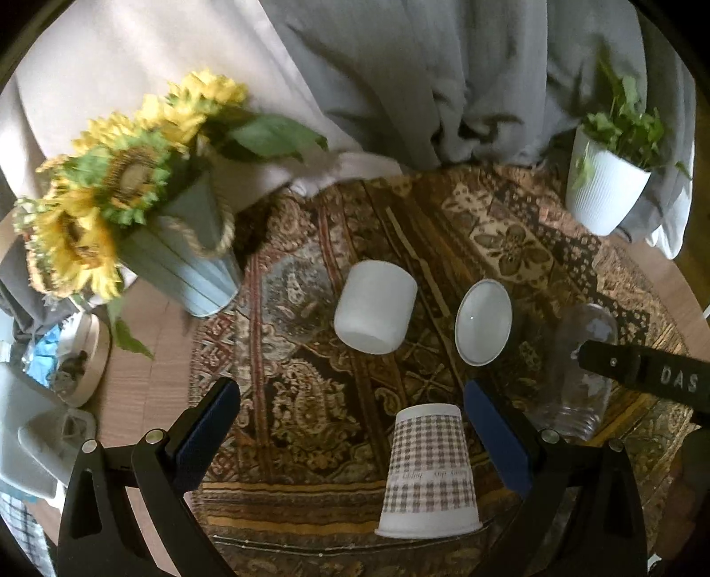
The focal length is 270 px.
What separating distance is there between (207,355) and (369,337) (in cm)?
19.8

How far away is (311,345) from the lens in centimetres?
27.3

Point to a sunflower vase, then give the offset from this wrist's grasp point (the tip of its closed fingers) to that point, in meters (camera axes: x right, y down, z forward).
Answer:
[178, 249], offset (-0.168, -0.085, 0.092)

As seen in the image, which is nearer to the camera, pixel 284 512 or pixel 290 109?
pixel 284 512

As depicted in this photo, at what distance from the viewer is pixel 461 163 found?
401 mm

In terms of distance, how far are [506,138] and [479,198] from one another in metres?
0.113

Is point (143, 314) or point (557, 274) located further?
point (143, 314)

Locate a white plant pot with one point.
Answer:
[608, 186]

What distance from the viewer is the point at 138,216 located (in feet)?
0.422

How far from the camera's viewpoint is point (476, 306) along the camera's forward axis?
9.11 inches

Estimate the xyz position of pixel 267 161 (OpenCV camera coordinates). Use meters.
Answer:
(-0.112, -0.186, 0.318)

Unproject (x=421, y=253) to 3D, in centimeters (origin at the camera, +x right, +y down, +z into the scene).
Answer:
(8.6, -5.9, 32.7)

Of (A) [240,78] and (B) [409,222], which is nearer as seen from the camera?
(A) [240,78]

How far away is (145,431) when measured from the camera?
0.232m

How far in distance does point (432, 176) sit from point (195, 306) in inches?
15.60

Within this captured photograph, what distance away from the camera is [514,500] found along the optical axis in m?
0.151

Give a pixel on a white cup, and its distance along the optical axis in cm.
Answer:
[374,306], 22.2 cm

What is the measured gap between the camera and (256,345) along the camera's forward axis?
0.926ft

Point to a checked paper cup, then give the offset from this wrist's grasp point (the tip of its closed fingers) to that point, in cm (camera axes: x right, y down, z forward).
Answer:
(427, 471), offset (4.7, 7.0, 0.9)

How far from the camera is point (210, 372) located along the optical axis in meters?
0.270

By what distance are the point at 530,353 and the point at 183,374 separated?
1.263 feet
